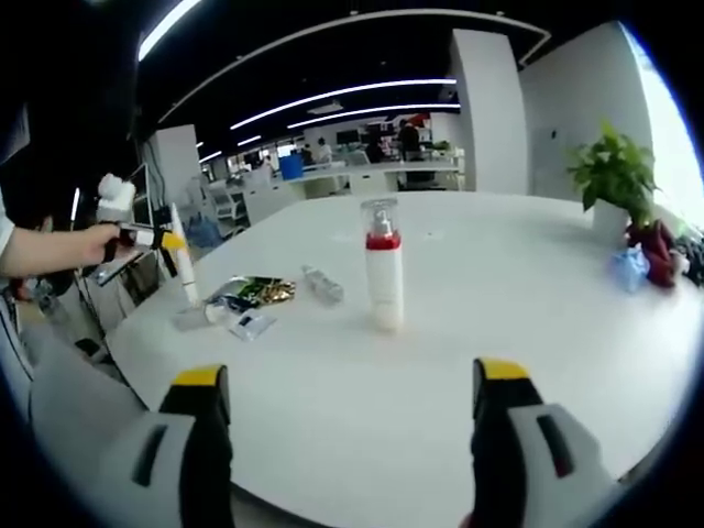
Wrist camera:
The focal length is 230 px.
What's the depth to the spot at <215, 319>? 34.6 cm.
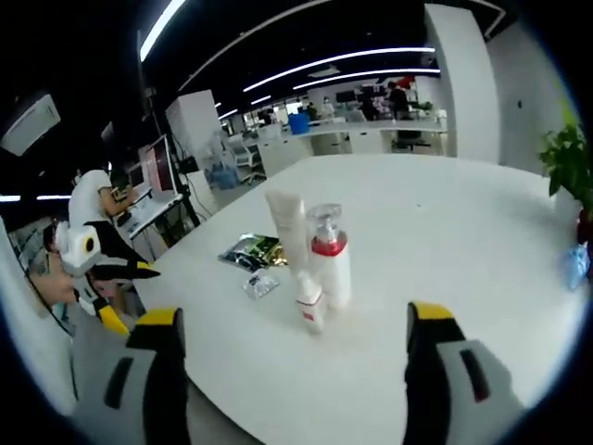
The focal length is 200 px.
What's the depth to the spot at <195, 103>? 355.3 cm.
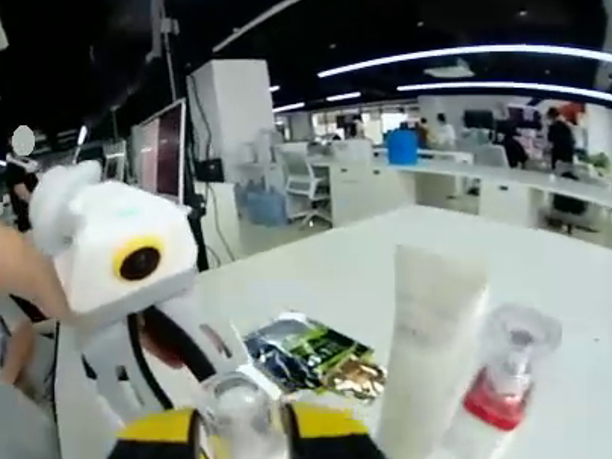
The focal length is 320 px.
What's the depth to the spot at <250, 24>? 333.5 cm.
